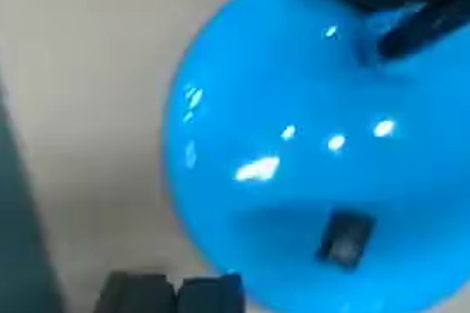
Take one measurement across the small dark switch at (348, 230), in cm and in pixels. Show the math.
True size ≈ 1.9 cm
Edges: (336, 264), (356, 211)
Size in pixels = √((356 - 336)² + (264 - 211)²) = 57 px
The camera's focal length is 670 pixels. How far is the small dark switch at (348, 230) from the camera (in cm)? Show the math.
Depth = focal length × true size / size in pixels = 670 × 1.9 / 57 = 22.3 cm
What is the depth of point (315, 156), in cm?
25.1
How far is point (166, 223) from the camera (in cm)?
24.7
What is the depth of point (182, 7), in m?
0.26
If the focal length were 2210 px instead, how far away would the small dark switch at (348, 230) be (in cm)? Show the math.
Depth = focal length × true size / size in pixels = 2210 × 1.9 / 57 = 73.7 cm
